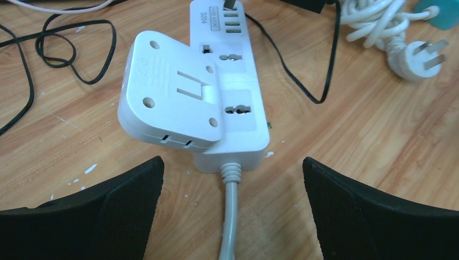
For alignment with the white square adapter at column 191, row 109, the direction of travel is left.
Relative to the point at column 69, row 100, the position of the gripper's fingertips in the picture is lower.
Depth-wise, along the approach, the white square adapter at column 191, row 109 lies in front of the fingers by 0.006 m.
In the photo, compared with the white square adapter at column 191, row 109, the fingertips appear lower.
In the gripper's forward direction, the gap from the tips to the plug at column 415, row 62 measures 0.099 m.
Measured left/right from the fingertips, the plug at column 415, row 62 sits 0.159 m right.
